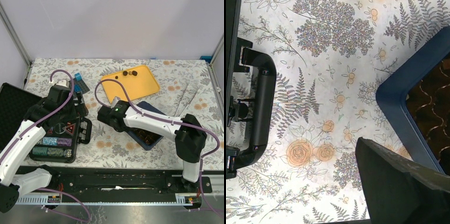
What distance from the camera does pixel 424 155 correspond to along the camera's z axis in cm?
40.9

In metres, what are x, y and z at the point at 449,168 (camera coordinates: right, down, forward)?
(0.173, 0.090, 0.440)

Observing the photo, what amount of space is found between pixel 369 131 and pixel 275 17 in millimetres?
219

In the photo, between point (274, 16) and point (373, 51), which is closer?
point (274, 16)

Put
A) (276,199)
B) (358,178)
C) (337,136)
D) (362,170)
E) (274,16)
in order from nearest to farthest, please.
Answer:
(362,170) → (274,16) → (276,199) → (337,136) → (358,178)

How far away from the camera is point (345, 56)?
368 millimetres

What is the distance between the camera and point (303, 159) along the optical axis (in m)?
0.363

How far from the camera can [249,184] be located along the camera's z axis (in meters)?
0.329

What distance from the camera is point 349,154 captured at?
0.399 metres

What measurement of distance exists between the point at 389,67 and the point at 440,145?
0.483 ft

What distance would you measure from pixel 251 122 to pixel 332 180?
0.161 meters

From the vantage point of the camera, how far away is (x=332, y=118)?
37.5 centimetres

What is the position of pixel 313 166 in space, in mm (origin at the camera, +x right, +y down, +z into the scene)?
(-37, 80, 372)

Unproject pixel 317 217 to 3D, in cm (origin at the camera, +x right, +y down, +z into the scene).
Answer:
(-3.2, 16.4, 39.1)

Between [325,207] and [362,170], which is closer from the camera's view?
[362,170]

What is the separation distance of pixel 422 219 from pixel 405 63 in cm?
36.1

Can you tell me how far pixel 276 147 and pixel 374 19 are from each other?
0.232 meters

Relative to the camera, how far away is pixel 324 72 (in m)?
0.357

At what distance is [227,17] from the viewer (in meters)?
0.239

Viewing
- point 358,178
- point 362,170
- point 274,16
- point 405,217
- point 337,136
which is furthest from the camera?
point 358,178

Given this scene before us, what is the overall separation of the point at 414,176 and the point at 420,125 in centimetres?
34.8

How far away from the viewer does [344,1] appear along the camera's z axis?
355 mm

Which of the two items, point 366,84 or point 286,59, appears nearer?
point 286,59
